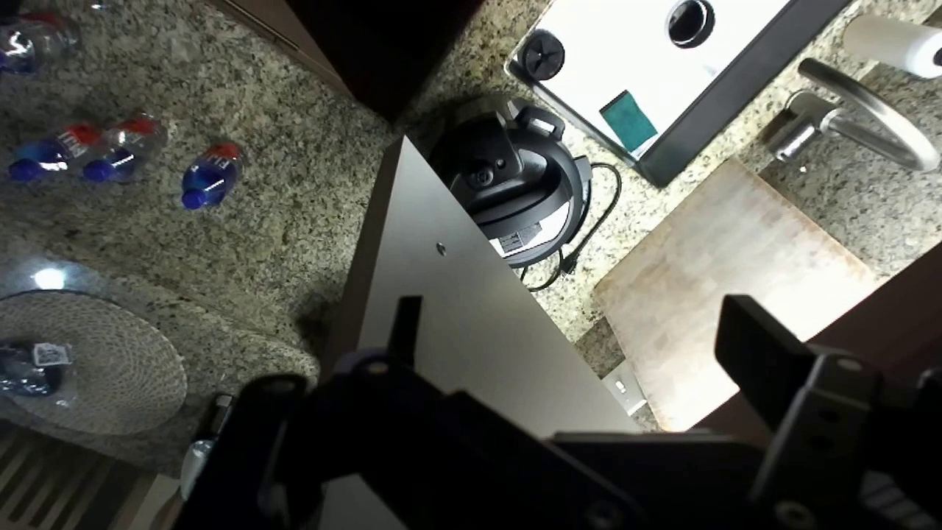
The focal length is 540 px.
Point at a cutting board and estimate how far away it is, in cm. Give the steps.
Location: (734, 245)
Opposite edges: (625, 355), (809, 219)
Size in pixels = sqrt((809 - 625)^2 + (355 - 219)^2) = 229 px
Actual size: about 37.6 cm
Depth = focal length * actual size / size in pixels = 540 * 37.6 / 229 = 88.7 cm
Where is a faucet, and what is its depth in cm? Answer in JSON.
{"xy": [815, 118], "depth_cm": 90.6}
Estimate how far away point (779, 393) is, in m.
0.130
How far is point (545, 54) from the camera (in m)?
1.035
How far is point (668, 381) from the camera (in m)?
0.905
